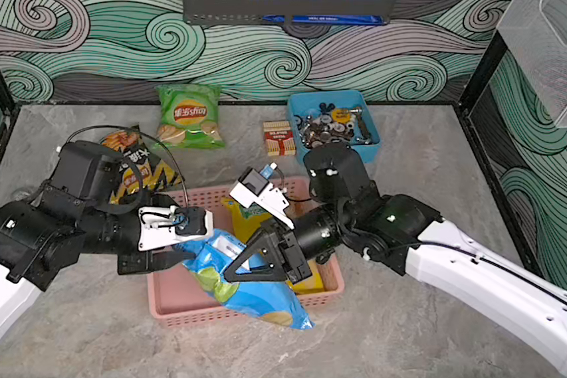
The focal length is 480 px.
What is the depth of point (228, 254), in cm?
63.8
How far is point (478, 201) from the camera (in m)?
1.05
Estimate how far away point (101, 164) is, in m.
0.52
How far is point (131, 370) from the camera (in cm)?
82.5
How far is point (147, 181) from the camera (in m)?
1.02
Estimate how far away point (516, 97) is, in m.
1.08
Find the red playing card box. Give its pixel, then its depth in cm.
(280, 141), 113.5 cm
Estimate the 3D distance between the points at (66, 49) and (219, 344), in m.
0.74
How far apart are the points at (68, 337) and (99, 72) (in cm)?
65.5
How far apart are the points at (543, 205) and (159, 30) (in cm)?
90.6
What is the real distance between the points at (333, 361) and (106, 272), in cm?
44.8
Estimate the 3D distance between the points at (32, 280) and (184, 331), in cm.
48.0
